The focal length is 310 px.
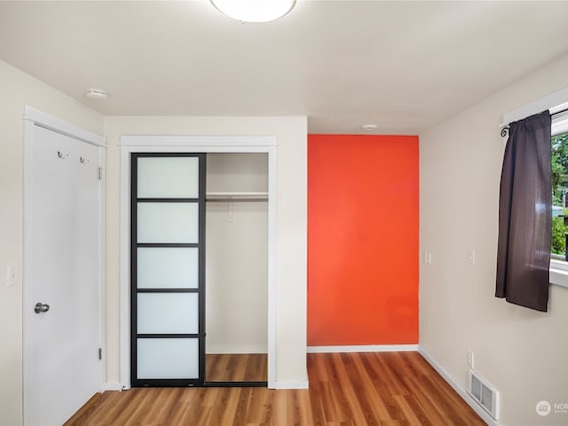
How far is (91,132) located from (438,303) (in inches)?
146

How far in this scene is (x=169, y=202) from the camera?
9.84 feet

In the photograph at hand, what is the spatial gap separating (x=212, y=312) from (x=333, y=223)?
180cm

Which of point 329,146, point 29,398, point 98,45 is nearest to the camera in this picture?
point 98,45

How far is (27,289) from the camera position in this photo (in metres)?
2.05

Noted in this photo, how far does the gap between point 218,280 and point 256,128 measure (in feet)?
6.12

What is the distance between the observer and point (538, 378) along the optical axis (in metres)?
1.93

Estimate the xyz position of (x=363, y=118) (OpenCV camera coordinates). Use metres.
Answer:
(0.78, -0.92, 3.01)

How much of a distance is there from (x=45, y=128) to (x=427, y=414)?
3614 millimetres

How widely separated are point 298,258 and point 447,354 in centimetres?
175

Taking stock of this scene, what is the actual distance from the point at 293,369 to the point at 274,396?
0.29 metres

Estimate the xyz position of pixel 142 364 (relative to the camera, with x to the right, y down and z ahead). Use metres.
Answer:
(-1.34, 1.44, 2.99)

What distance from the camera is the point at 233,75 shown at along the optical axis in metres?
2.05

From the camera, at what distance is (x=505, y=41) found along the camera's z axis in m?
1.60

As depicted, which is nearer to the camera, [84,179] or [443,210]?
[84,179]

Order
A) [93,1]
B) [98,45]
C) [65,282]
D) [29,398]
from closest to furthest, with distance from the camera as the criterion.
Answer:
[93,1] < [98,45] < [29,398] < [65,282]

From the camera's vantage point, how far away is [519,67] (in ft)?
6.21

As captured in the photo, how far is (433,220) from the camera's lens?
11.1ft

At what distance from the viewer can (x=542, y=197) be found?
1.85 metres

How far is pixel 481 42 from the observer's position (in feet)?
5.27

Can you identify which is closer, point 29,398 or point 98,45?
point 98,45

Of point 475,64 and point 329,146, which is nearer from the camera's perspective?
point 475,64

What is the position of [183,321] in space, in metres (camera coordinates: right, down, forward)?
(-0.96, 1.04, 2.99)
